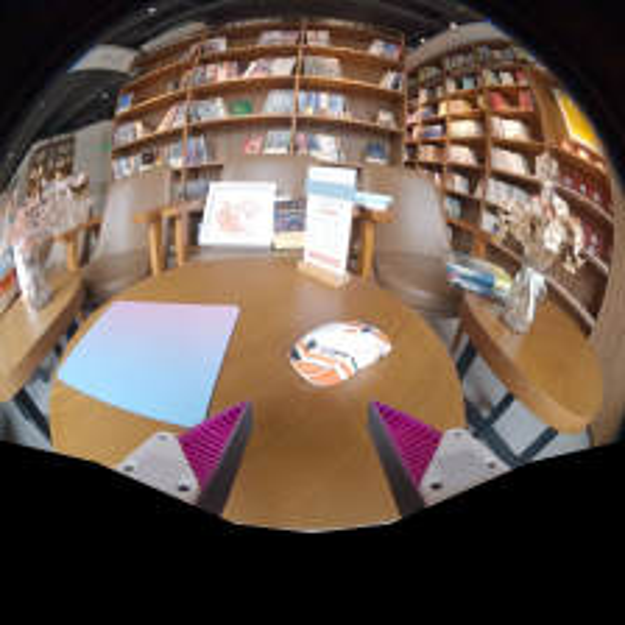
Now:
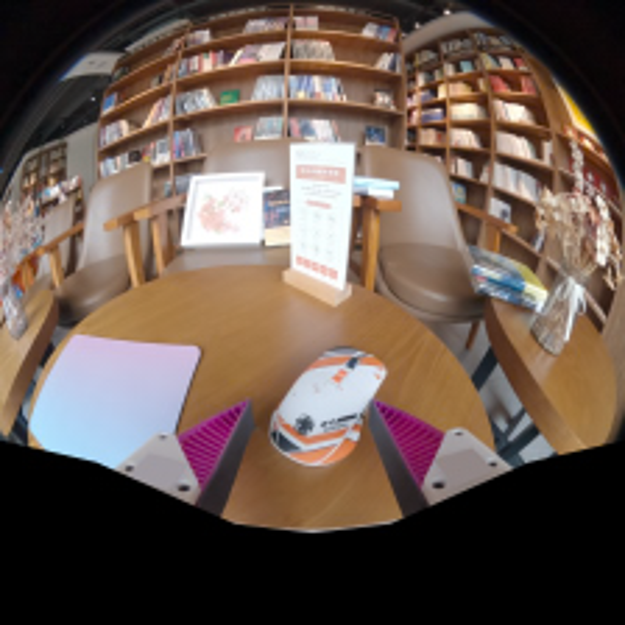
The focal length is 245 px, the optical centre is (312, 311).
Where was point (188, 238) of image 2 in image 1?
[206, 237]
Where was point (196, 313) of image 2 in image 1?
[231, 287]
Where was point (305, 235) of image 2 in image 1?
[316, 234]
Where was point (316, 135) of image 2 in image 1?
[321, 150]
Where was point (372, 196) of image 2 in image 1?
[368, 208]
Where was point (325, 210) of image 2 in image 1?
[332, 216]
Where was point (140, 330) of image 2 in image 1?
[184, 297]
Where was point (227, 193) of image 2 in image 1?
[242, 200]
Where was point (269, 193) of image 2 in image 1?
[279, 202]
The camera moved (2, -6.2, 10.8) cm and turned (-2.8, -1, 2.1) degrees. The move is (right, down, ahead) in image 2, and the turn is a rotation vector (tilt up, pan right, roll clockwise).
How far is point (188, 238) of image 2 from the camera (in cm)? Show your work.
Same point in image 1: (206, 237)
Lens distortion: too large to triangulate
Depth by eye ≈ 74.4 cm
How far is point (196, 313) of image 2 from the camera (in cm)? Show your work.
Same point in image 1: (231, 287)
Lens distortion: too large to triangulate
Depth by eye ≈ 30.8 cm
